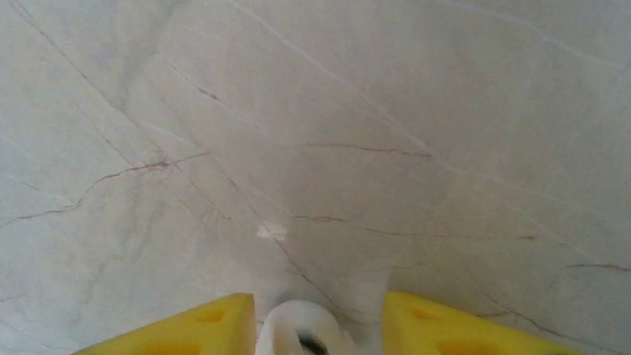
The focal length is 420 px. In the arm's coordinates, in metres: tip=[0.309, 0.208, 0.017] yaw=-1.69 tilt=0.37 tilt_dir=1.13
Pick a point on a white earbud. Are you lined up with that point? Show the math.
White earbud: at (299, 343)
Where the gripper would land: (325, 298)
Gap right in the picture ≈ -0.004 m
Gap up in the picture ≈ -0.010 m
Picture right, in the arm's axes = (cos(yaw), sin(yaw)) = (cos(-1.69), sin(-1.69)) = (-0.119, -0.993)
Picture up, in the arm's axes = (-sin(yaw), cos(yaw)) = (0.993, -0.119)
Move = gap right × picture right + gap up × picture up = -0.004 × (-0.119, -0.993) + (-0.010) × (0.993, -0.119) = (-0.009, 0.005) m
Goal = tip + move = (0.309, 0.208) + (-0.009, 0.005) = (0.300, 0.213) m
Length of the move = √((-0.009)² + 0.005²) = 0.010 m
Lined up (within 0.02 m)? 0.010 < 0.02, so yes
